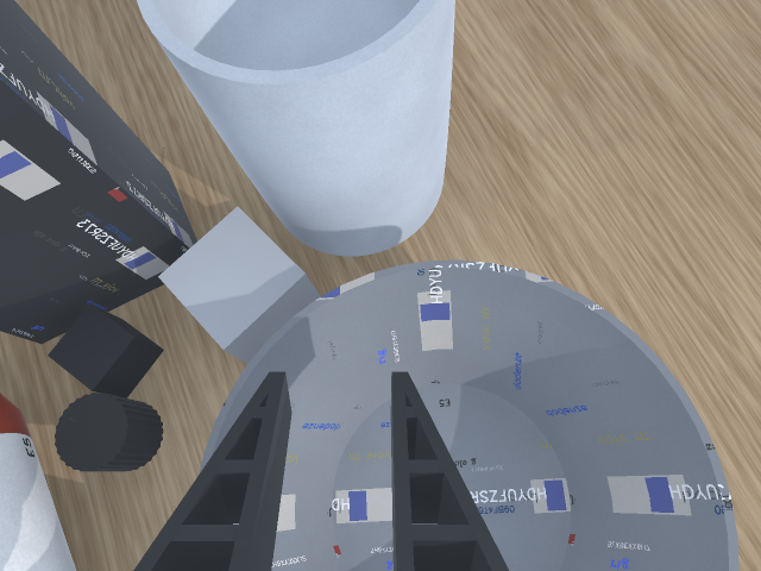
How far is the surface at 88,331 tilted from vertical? 90 degrees
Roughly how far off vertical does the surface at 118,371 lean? 0 degrees
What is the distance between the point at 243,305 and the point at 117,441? 59 mm
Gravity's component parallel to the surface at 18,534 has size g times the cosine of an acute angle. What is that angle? 26 degrees
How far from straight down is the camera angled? 19 degrees
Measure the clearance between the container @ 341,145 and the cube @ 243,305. 9 mm
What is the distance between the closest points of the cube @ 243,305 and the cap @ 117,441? 36 mm
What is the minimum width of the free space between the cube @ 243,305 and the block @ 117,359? 21 mm
